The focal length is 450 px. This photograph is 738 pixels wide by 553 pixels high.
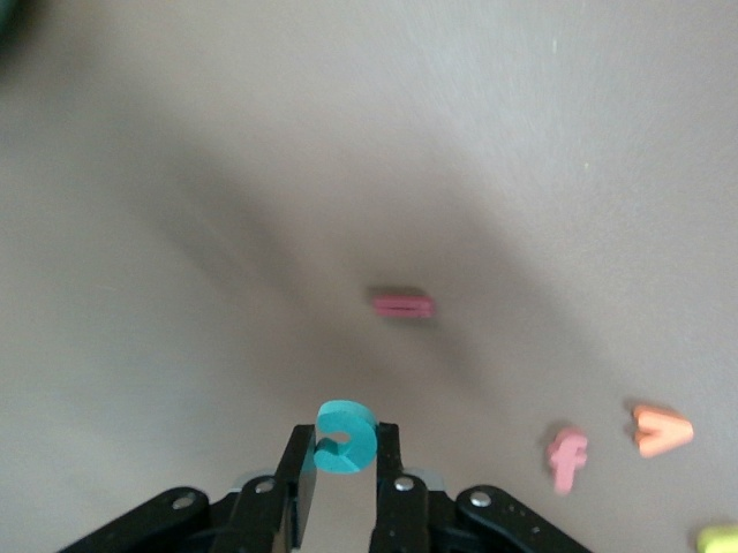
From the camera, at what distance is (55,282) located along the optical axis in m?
0.24

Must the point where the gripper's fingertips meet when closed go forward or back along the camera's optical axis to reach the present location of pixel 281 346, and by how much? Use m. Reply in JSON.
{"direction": "forward", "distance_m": 0.069}

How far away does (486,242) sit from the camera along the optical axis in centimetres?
20.3

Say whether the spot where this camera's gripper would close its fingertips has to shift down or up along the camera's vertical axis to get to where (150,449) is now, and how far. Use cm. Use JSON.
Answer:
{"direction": "down", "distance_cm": 3.9}

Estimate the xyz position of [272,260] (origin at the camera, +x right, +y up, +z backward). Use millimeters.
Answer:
(-49, 10, -220)

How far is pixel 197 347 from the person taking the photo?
0.24 meters

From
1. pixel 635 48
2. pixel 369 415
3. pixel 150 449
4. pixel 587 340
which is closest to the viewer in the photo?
pixel 369 415

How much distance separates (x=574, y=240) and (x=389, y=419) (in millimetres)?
128

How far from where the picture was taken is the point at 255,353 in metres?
0.24

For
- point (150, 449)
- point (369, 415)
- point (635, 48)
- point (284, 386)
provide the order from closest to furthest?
point (369, 415) → point (635, 48) → point (284, 386) → point (150, 449)

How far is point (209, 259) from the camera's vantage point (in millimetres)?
225

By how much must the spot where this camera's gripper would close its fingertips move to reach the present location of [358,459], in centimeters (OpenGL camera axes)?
(0.5, 0.2, 1.4)

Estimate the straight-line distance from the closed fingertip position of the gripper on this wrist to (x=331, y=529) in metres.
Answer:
0.13

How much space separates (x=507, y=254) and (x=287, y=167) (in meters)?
0.11

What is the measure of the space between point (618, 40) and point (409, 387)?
177mm

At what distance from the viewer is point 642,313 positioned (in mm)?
202

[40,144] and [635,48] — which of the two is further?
[40,144]

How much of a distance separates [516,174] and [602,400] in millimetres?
118

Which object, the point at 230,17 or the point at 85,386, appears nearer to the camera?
the point at 230,17

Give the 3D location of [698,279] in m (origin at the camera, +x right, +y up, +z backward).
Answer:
(0.143, 0.001, -0.195)

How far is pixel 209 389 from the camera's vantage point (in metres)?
0.25

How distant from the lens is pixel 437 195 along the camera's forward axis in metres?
0.20

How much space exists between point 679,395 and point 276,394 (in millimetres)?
201

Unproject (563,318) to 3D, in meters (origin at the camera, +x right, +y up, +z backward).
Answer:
(0.089, -0.017, -0.208)

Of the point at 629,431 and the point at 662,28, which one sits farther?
the point at 629,431

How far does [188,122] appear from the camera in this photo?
206 millimetres

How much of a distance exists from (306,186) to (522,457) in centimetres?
17.7
